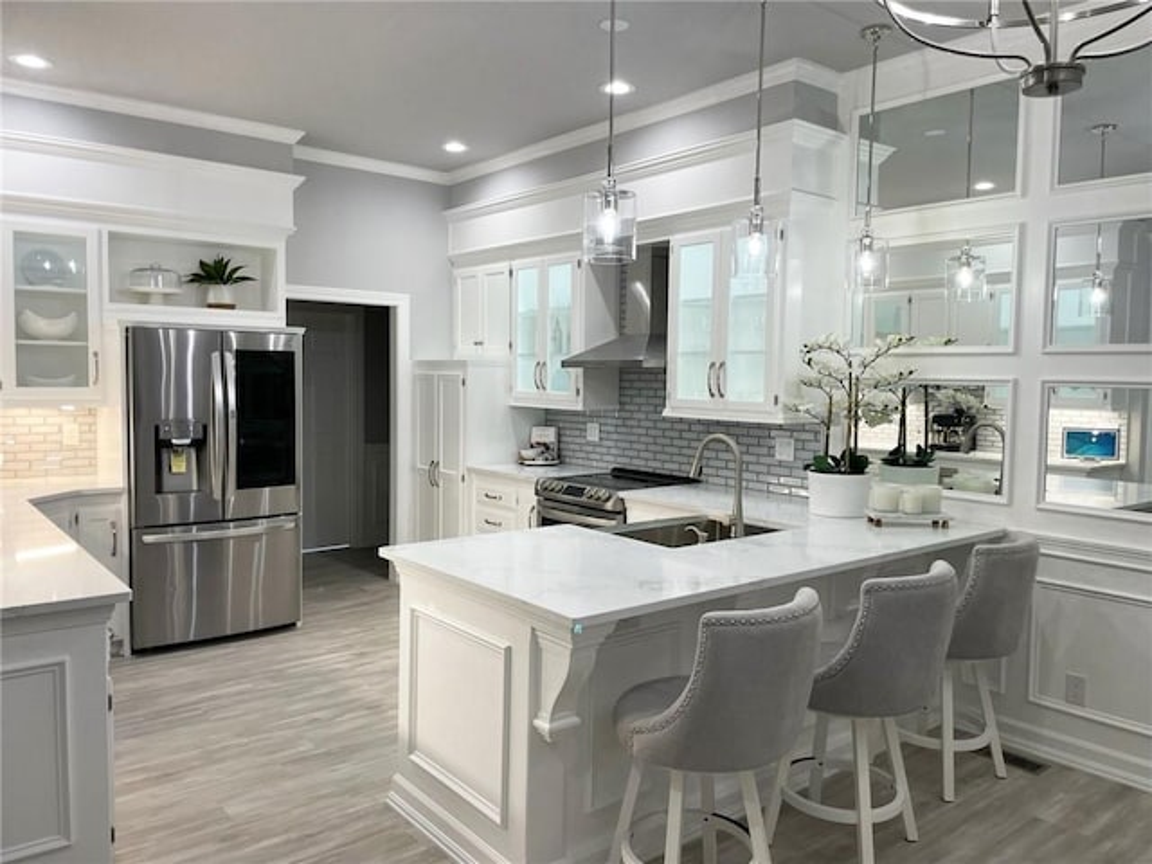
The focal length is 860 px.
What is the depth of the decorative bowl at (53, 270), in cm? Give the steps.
Opposite edges: (18, 266), (80, 270)
Real span ~ 33.5 cm
Apparent span = sqrt((80 - 18)**2 + (270 - 266)**2) = 62 px
Depth = focal length * real span / apparent span = 860 * 33.5 / 62 = 464.7 cm
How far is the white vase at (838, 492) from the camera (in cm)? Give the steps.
Opposite edges: (807, 493), (869, 493)
Real span ~ 26.4 cm
Apparent span = 869 - 807 = 62 px
Depth = focal length * real span / apparent span = 860 * 26.4 / 62 = 366.2 cm
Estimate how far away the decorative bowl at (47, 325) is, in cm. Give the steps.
Opposite edges: (17, 322), (77, 325)
Real span ~ 32.3 cm
Apparent span = sqrt((77 - 17)**2 + (325 - 322)**2) = 60 px
Depth = focal length * real span / apparent span = 860 * 32.3 / 60 = 463.0 cm
